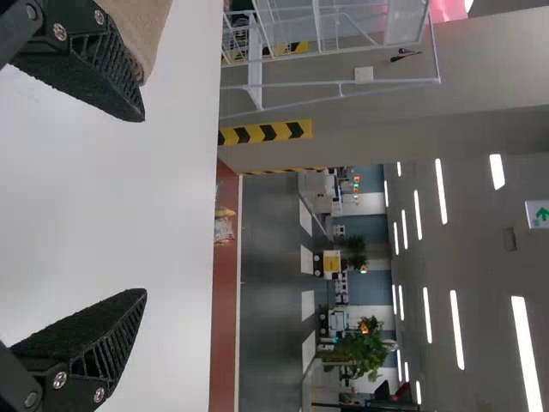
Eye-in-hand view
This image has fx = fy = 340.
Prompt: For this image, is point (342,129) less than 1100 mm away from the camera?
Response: No

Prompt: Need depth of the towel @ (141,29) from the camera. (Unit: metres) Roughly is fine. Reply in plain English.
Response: From the lens, the towel @ (141,29) is about 0.32 m away.

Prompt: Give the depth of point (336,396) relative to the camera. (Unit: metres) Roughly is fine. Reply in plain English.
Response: The camera sees point (336,396) at a depth of 6.39 m.

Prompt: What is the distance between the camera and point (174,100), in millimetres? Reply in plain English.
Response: The distance from the camera to point (174,100) is 467 mm.

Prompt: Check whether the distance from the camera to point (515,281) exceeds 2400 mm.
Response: Yes

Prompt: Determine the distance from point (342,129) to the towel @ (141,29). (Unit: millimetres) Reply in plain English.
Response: Between point (342,129) and the towel @ (141,29), the distance is 2036 mm.

